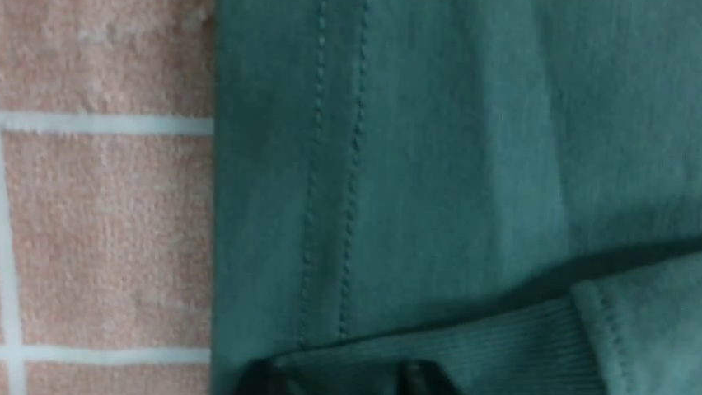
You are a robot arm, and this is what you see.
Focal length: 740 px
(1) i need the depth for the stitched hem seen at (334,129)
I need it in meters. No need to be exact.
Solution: The depth of the stitched hem seen at (334,129) is 0.12 meters.
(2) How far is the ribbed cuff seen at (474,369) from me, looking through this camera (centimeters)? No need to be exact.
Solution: Looking through the camera, the ribbed cuff seen at (474,369) is about 12 centimeters away.
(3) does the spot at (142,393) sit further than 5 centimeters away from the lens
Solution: Yep
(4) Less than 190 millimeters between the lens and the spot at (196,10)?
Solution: Yep
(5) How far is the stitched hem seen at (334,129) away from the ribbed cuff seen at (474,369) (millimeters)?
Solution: The stitched hem seen at (334,129) and the ribbed cuff seen at (474,369) sit about 45 millimeters from each other.
